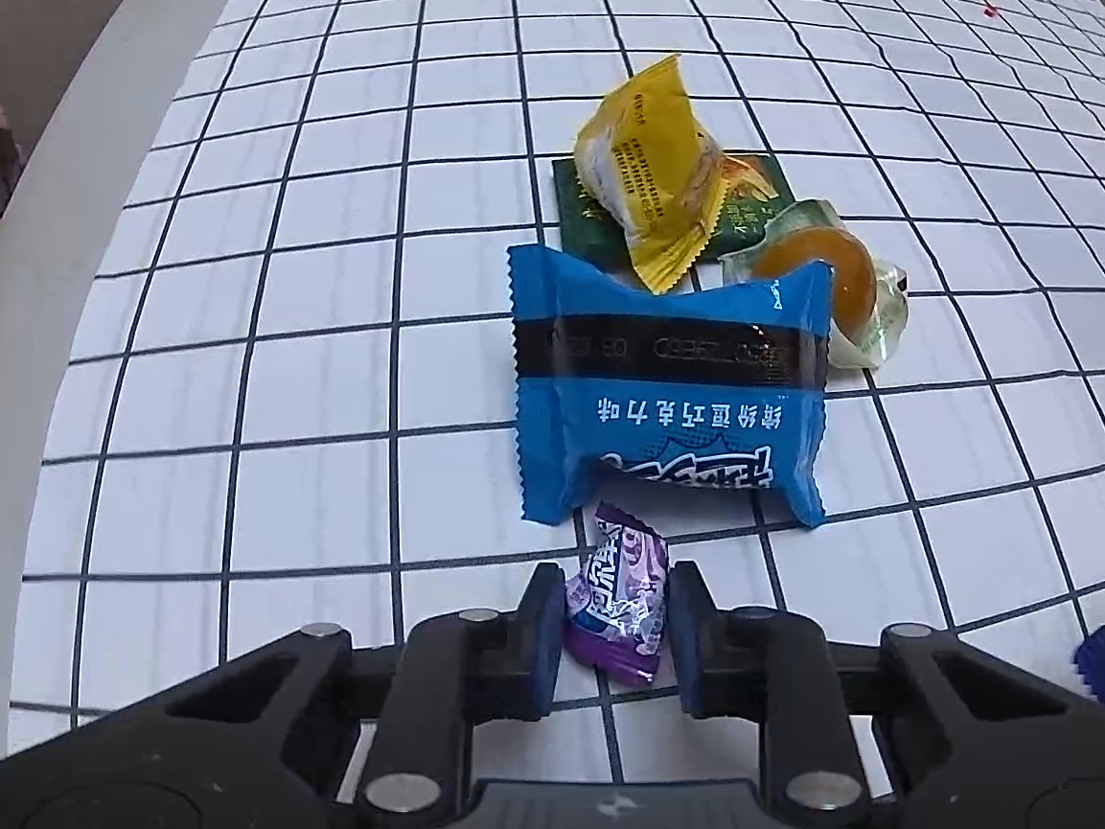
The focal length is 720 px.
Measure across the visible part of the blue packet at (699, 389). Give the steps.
Physical span ≈ 7.6 cm
Edges: (517, 383), (823, 394)
Span in the image = √((823 - 517)² + (394 - 383)²) = 306 px
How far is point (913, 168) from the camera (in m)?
0.27
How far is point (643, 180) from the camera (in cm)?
19.5
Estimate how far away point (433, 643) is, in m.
0.09
